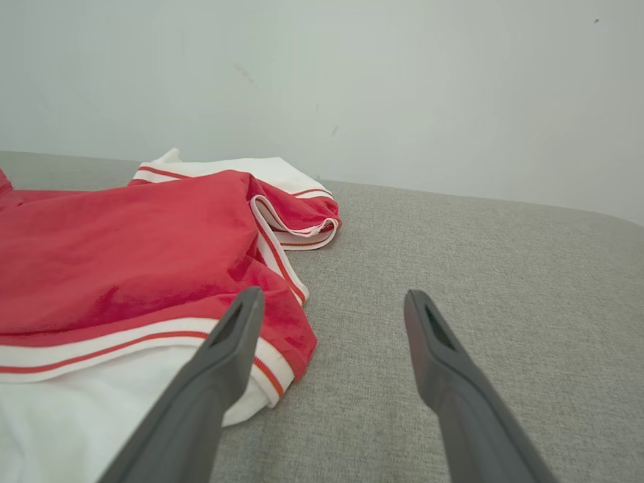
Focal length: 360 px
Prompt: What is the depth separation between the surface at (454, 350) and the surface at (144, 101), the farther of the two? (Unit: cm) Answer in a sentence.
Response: Compared with the surface at (454, 350), the surface at (144, 101) is farther from the lens by 59.3 centimetres.

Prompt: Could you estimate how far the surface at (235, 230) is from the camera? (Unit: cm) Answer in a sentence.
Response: In this image, the depth of the surface at (235, 230) is roughly 22.2 centimetres.

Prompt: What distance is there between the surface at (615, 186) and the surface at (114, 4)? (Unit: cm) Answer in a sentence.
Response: Measured in 3D, the distance from the surface at (615, 186) to the surface at (114, 4) is 91.4 centimetres.

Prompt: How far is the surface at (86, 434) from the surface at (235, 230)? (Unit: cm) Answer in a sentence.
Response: The Euclidean distance from the surface at (86, 434) to the surface at (235, 230) measures 12.2 centimetres.

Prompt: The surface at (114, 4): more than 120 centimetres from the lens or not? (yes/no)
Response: No.

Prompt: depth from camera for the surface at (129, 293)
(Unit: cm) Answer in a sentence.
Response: The camera depth at the surface at (129, 293) is 17.5 centimetres.

